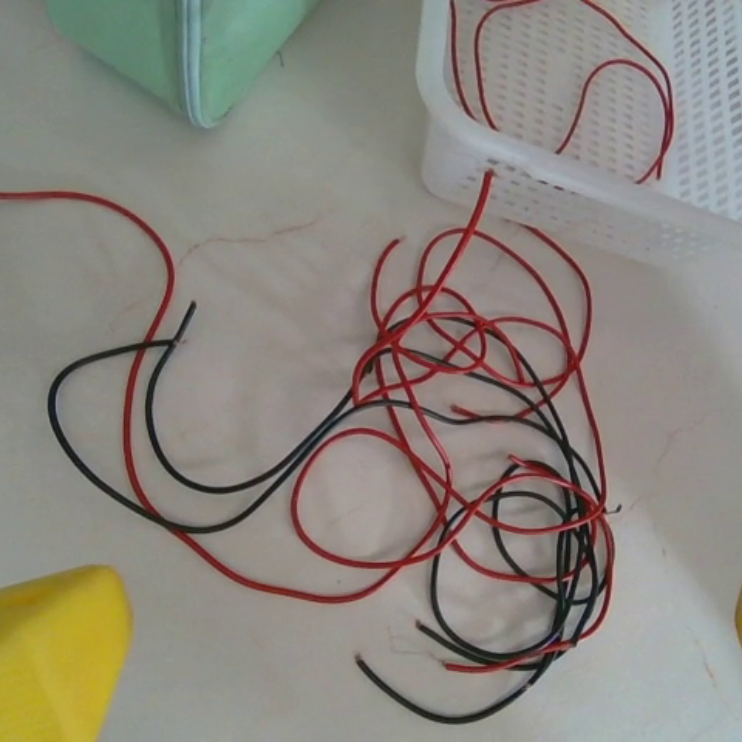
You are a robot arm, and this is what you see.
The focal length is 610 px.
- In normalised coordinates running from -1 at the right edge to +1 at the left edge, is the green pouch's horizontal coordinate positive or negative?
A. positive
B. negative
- A.
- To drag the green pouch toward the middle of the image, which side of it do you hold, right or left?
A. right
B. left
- A.
